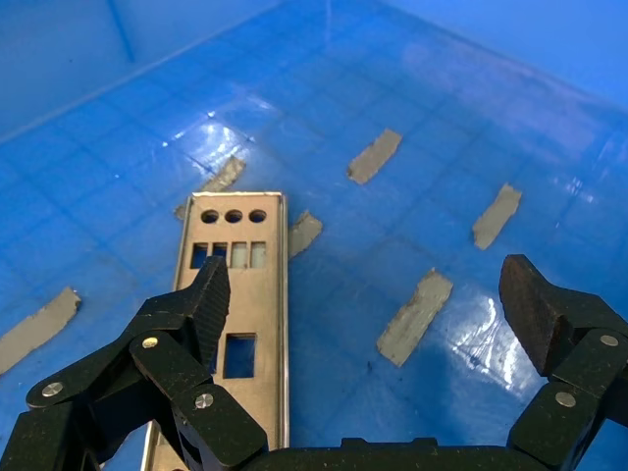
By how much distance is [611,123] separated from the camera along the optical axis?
0.871 feet

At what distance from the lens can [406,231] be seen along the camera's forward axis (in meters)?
0.210

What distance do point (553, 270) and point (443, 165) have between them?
81 mm

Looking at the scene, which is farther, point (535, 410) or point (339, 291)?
point (339, 291)

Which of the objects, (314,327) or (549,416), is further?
(314,327)

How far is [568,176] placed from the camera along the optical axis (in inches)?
9.29

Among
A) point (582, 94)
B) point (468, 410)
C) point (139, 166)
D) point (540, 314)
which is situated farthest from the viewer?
point (582, 94)

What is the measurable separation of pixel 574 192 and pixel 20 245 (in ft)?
0.919

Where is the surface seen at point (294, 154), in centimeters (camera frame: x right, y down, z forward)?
(-1.0, -4.5, 24.0)

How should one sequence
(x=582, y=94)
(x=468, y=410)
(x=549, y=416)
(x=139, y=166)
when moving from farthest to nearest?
(x=582, y=94) > (x=139, y=166) > (x=468, y=410) > (x=549, y=416)

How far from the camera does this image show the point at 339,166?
0.235 meters

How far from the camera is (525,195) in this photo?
0.743 feet

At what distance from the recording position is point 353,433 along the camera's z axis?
0.503 ft

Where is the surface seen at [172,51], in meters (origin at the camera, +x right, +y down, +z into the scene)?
(-0.094, -0.122, 0.288)

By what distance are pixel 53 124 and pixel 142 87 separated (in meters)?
0.055

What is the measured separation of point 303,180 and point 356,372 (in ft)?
0.347

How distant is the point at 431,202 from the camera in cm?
22.1

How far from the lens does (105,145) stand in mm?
238

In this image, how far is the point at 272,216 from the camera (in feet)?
0.656

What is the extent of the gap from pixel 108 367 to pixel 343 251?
12.1 cm

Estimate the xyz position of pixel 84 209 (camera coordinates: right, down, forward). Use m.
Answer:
(-0.111, -0.013, 0.212)

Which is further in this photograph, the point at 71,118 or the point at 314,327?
the point at 71,118

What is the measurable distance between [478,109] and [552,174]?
0.065 metres
